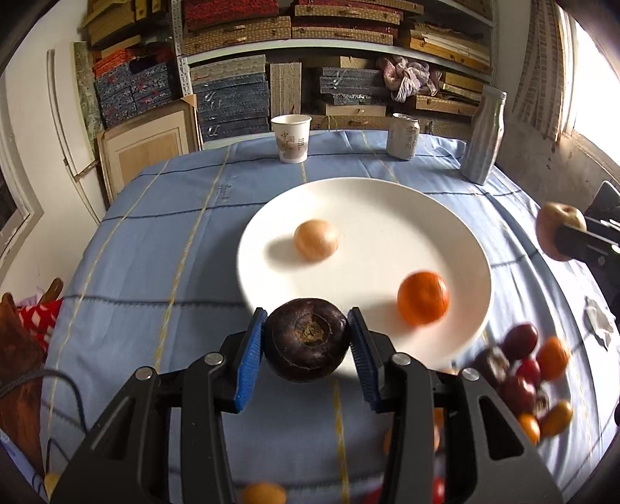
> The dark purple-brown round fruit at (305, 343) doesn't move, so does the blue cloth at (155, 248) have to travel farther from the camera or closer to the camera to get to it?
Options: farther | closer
closer
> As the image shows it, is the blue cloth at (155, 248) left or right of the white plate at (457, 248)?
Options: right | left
left
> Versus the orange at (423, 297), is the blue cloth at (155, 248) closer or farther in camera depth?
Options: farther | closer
farther
